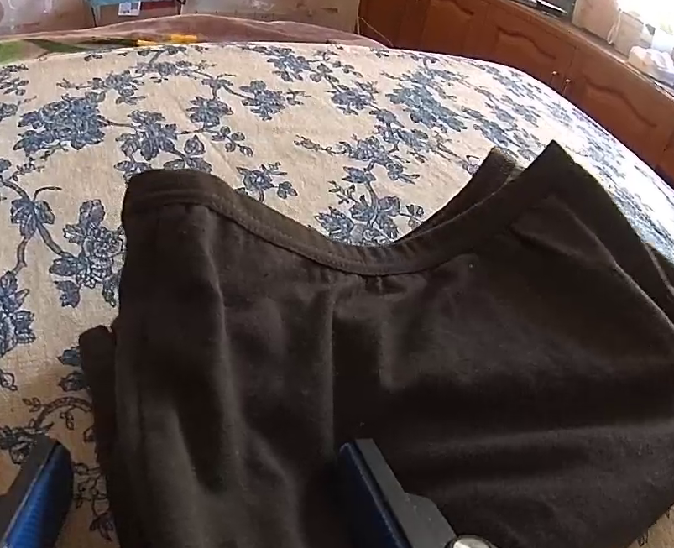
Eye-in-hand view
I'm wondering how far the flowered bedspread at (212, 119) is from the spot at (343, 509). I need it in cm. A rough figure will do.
21
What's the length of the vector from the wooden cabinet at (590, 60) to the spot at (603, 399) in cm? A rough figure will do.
150
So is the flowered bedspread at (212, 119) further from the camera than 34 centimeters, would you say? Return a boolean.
False
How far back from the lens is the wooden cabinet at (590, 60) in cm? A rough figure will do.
130
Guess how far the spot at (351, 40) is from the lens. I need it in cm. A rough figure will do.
142
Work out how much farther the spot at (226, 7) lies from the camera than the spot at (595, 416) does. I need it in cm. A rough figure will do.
173
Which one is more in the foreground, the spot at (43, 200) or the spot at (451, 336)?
spot at (451, 336)
